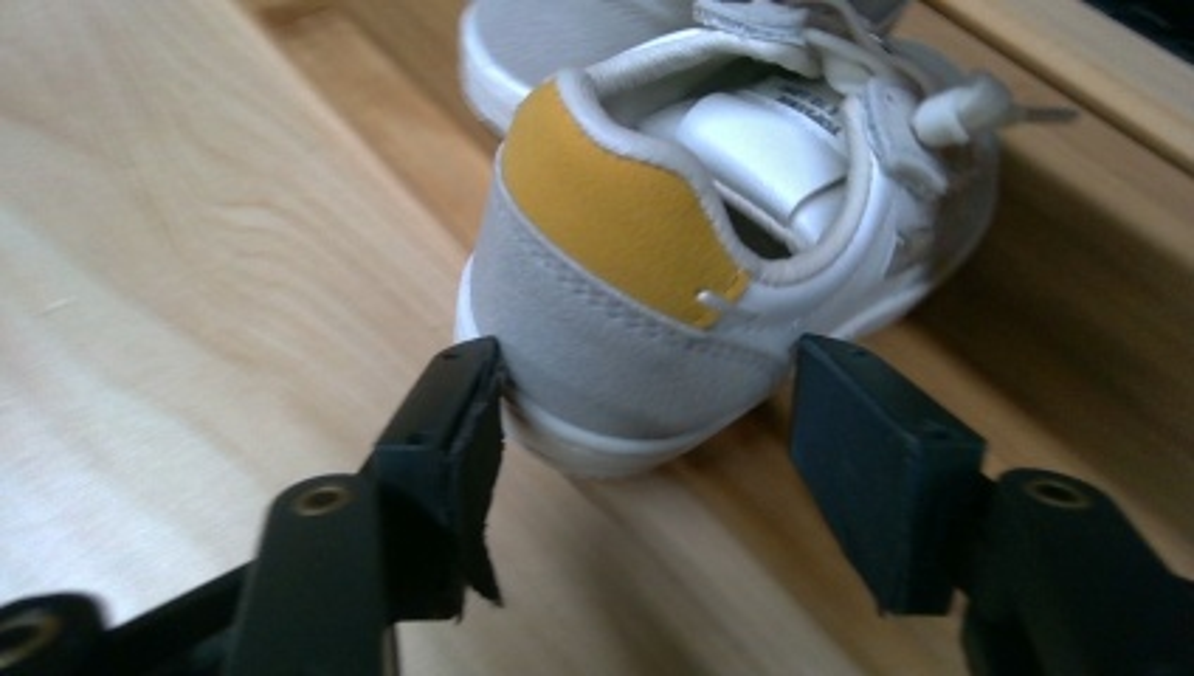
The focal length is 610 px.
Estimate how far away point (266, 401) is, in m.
0.137
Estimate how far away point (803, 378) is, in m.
0.092
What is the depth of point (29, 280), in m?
0.143
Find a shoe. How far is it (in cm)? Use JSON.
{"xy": [744, 190], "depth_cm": 10.4}
